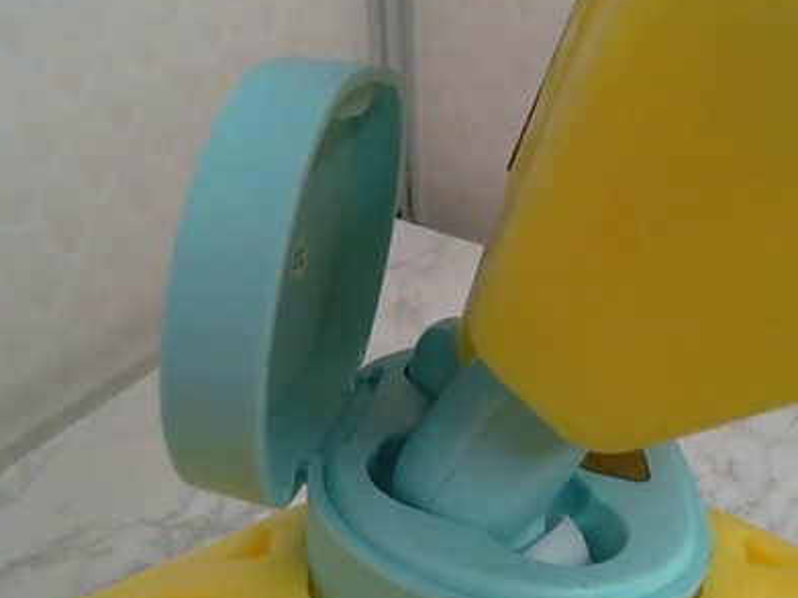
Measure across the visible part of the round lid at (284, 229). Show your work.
Real span ≈ 4.1 cm
Edge pixels: (234, 494), (316, 61)
Span in pixels = sqrt((316 - 234)^2 + (494 - 61)^2) = 441 px
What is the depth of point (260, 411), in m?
0.068
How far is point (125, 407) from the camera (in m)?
0.596
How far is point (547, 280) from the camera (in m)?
0.056
